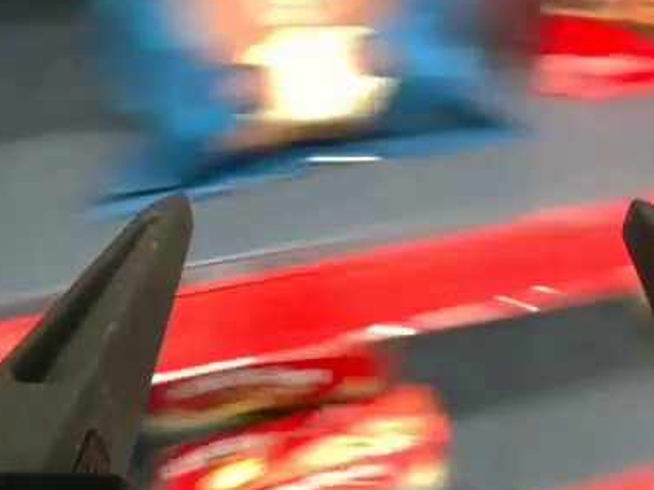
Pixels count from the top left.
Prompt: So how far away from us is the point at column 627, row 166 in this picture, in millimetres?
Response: The distance between the lens and the point at column 627, row 166 is 265 mm.

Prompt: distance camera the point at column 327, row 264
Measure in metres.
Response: The point at column 327, row 264 appears at a camera distance of 0.244 m.

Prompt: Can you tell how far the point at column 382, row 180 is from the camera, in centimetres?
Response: From the viewpoint of this photo, the point at column 382, row 180 is 27.2 cm away.

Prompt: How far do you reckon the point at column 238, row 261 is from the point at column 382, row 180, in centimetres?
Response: Going straight from the point at column 238, row 261 to the point at column 382, row 180 covers 7.9 cm.

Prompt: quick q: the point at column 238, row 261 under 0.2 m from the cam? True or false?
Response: False

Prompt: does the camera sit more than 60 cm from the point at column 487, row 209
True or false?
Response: False

